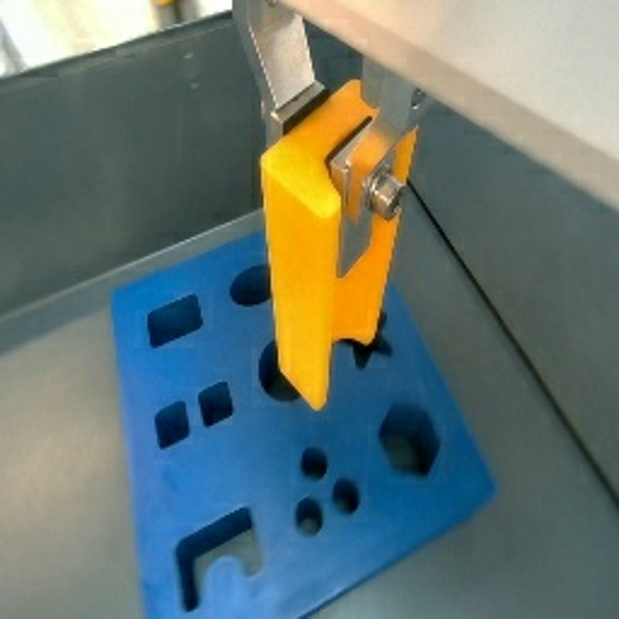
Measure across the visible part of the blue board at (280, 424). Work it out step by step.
Physical size ≈ 23.7 cm
Edge pixels: (125, 441), (455, 406)
Apparent size = sqrt((455 - 125)^2 + (441 - 406)^2) = 332 px
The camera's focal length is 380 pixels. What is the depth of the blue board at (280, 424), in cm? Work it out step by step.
Depth = focal length * physical size / apparent size = 380 * 23.7 / 332 = 27.1 cm
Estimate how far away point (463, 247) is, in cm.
39.0
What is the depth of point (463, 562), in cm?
27.5
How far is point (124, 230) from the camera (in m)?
0.382
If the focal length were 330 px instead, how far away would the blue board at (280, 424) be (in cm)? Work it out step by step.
Depth = focal length * physical size / apparent size = 330 * 23.7 / 332 = 23.6 cm
